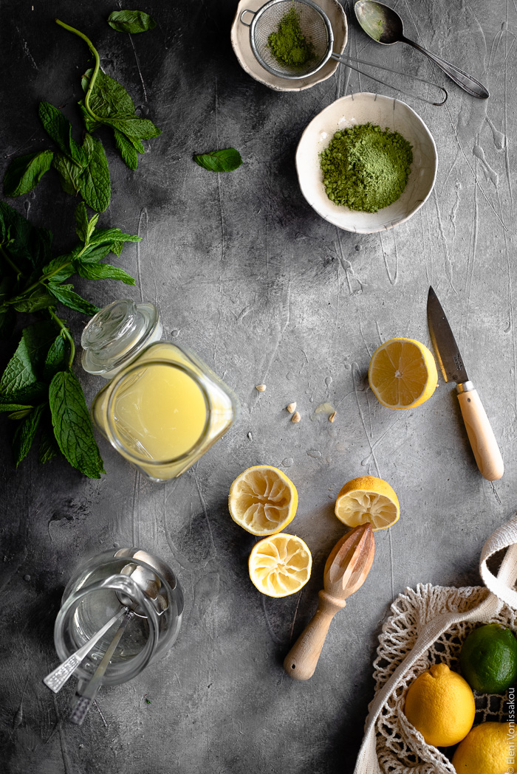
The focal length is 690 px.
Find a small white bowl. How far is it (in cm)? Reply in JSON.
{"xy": [382, 119], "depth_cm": 63.4}
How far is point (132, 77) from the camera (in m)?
0.64
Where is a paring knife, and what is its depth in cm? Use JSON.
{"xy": [464, 392], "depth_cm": 63.9}
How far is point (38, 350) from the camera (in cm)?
61.6
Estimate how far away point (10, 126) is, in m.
0.64
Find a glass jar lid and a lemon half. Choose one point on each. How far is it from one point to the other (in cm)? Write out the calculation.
Glass jar lid: at (119, 336), depth ≈ 58.2 cm
Lemon half: at (263, 500), depth ≈ 62.7 cm
Difference in the image plane ≈ 19.0 cm
Depth difference = 62.7 − 58.2 = 4.5 cm
Total distance = √(difference in the image plane² + depth difference²) = √(19.0² + 4.5²) = 19.5 cm
